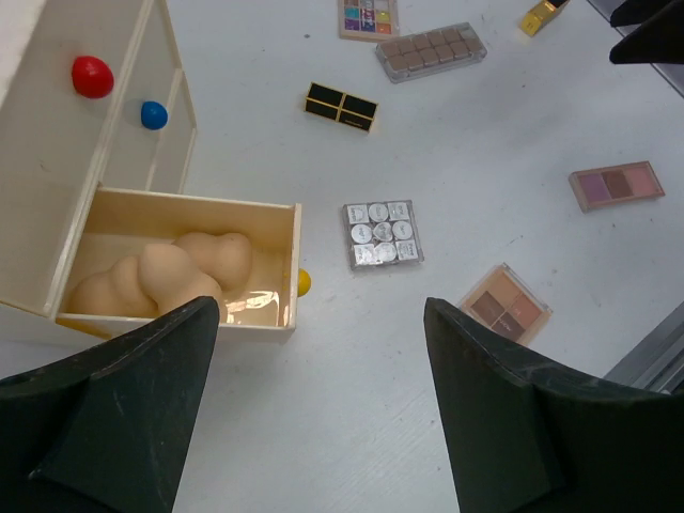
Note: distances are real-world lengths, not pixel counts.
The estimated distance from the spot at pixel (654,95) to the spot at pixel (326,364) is 544 mm.
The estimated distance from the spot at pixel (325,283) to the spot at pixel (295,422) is 124 mm.
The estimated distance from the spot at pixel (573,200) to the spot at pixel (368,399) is 318 mm.
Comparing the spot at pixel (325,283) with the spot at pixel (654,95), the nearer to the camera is the spot at pixel (325,283).
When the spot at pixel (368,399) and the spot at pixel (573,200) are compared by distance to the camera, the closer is the spot at pixel (368,399).
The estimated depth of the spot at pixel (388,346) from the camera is 382 mm.
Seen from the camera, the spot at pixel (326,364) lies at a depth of 369 mm.
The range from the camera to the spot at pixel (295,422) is 350 mm.
